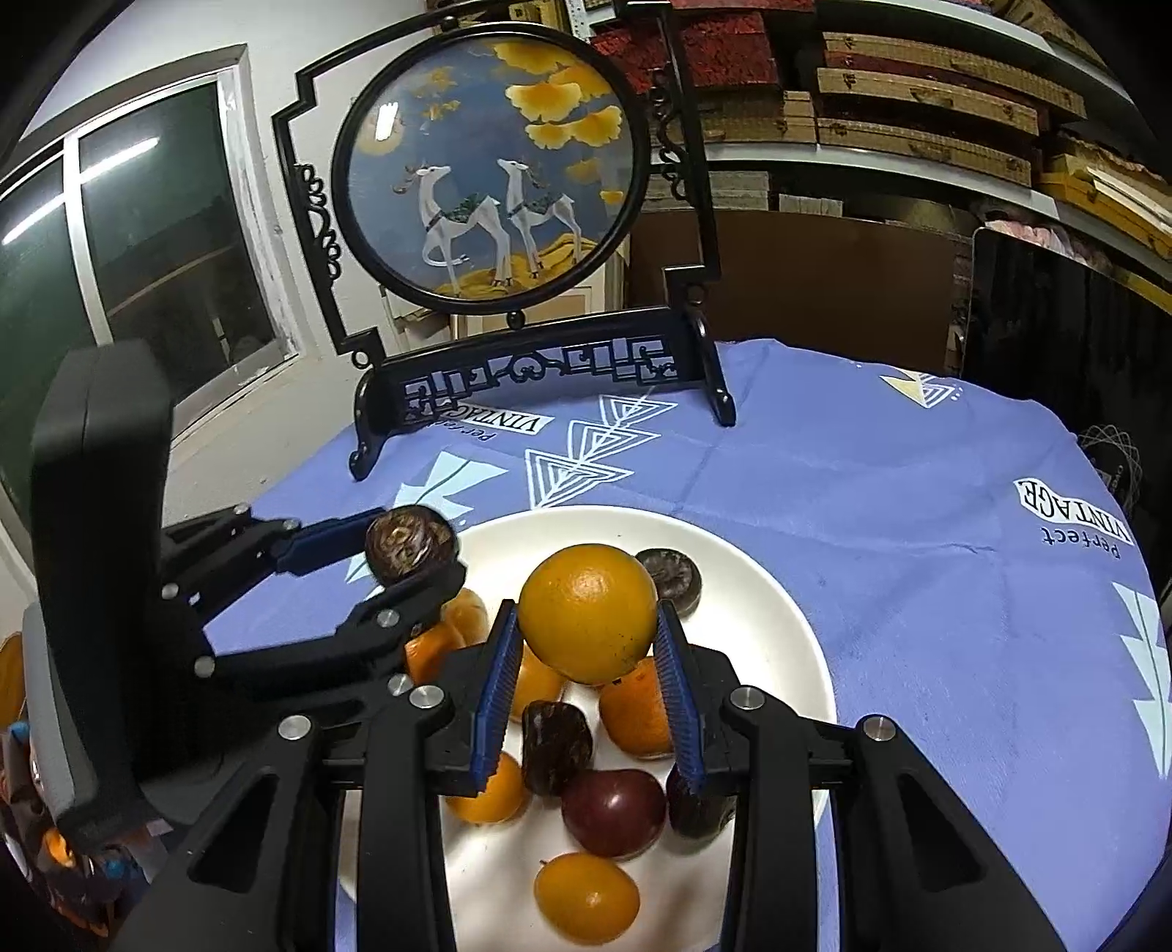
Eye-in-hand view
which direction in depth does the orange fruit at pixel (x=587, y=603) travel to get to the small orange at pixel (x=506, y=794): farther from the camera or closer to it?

Farther

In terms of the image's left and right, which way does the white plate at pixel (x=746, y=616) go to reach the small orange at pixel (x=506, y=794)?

Left

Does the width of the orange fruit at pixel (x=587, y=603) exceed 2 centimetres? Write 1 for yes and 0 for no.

1

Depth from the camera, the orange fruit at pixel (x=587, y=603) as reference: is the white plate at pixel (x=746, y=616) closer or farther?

Farther

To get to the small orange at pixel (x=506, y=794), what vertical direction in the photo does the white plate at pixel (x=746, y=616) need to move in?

Down

